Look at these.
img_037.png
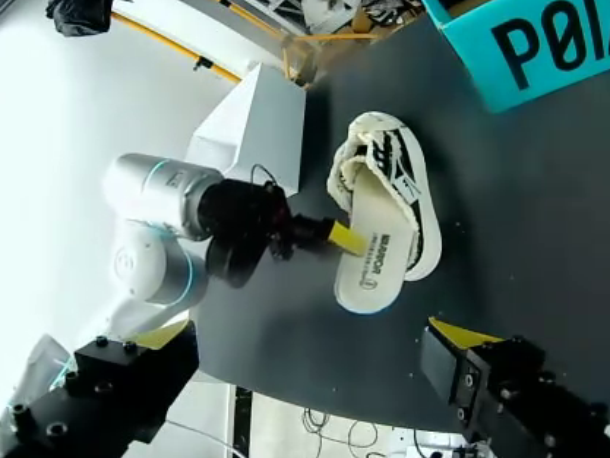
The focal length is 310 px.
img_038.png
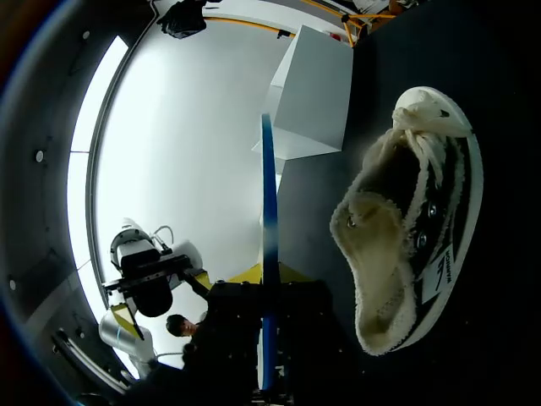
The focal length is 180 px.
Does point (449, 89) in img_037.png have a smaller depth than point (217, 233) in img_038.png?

yes

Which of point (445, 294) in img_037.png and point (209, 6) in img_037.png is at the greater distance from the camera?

point (209, 6) in img_037.png

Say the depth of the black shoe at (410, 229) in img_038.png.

around 6.7 centimeters

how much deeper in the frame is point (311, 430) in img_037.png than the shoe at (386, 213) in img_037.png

around 97.1 centimeters

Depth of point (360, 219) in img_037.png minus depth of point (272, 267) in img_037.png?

around -26.4 centimeters

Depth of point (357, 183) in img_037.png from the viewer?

around 34.5 centimeters

